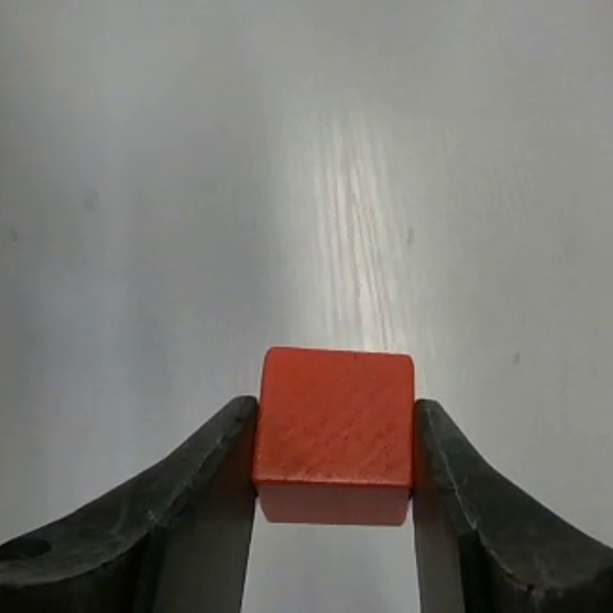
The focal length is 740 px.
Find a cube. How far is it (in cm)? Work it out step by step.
Position in the image: (336, 435)
Opposite edges: (330, 524), (338, 352)
Size in the image = √((338 − 330)² + (524 − 352)²) = 172 px
True size ≈ 3.5 cm
Depth = focal length × true size / size in the image = 740 × 3.5 / 172 = 15.1 cm
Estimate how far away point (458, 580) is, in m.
0.071
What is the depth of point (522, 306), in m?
0.353
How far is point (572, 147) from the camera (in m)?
0.373
